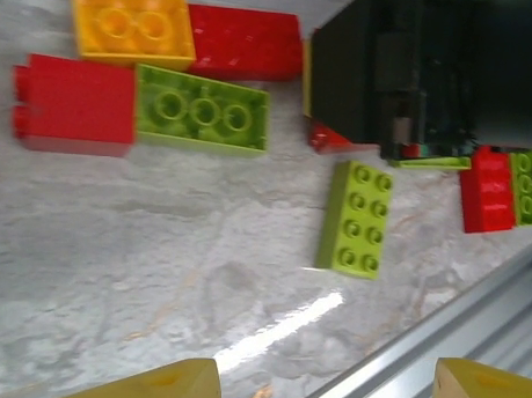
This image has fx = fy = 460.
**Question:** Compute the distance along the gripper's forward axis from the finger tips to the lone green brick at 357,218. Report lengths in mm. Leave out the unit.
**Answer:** 163

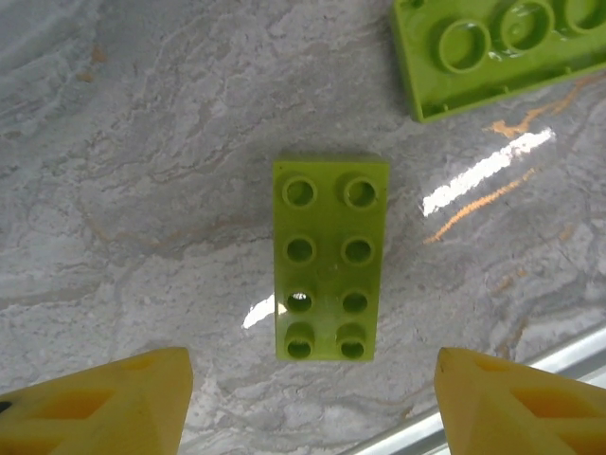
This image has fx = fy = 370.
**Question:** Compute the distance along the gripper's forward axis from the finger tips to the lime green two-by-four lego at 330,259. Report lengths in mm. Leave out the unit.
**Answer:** 23

